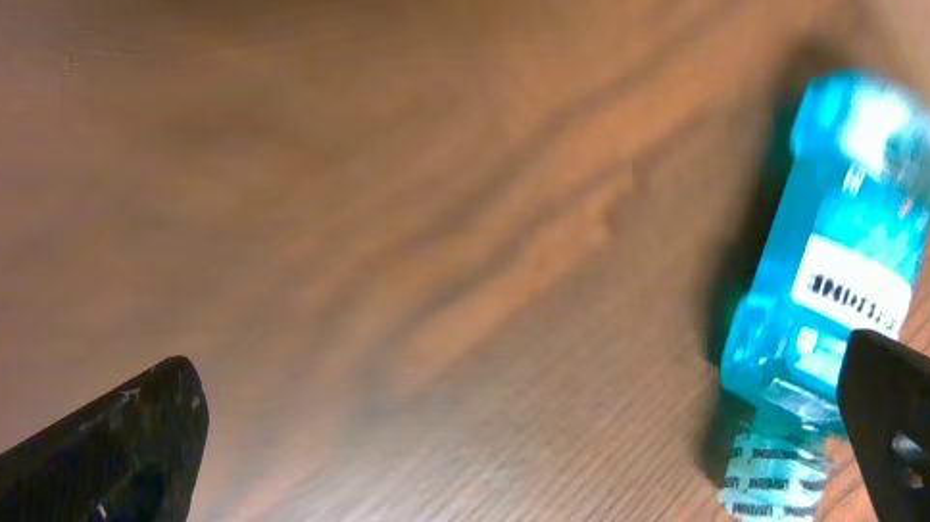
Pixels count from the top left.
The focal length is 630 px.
The distance separating the blue bottle at (836, 283) from the fingertips is 7.4 inches.
